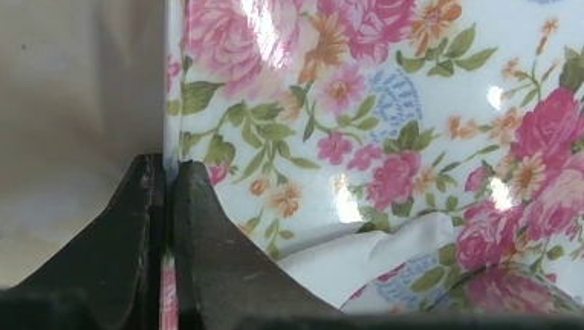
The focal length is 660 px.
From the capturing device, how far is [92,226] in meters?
0.099

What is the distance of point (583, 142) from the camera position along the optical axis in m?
0.227

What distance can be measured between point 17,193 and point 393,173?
10.0 cm

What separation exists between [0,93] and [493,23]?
4.92 inches

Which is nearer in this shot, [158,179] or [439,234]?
[158,179]

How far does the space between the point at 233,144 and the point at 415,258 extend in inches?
3.16

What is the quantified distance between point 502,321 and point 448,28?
14.5 centimetres

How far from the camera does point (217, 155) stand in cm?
15.4

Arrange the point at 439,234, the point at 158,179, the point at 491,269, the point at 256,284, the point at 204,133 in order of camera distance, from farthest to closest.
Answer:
1. the point at 491,269
2. the point at 439,234
3. the point at 204,133
4. the point at 158,179
5. the point at 256,284

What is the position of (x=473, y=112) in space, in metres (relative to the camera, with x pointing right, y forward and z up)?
(0.049, 0.193, 0.015)

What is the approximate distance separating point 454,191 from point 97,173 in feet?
0.358

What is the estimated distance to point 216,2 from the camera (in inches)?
5.31

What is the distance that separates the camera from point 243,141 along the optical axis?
0.513ft

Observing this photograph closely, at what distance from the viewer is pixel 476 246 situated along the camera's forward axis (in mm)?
224

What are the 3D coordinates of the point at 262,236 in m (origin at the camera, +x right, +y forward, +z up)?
(-0.008, 0.174, -0.018)

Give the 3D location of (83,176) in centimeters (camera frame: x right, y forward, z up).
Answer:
(-4.6, 14.1, -0.3)

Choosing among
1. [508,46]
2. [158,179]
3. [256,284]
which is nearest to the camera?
[256,284]

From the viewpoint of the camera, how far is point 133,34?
0.131 meters

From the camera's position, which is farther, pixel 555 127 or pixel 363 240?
pixel 555 127

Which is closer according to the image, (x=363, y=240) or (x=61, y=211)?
(x=61, y=211)

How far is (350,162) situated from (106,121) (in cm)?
6.8

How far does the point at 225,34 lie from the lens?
140 millimetres

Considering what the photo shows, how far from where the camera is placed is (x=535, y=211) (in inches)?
9.13
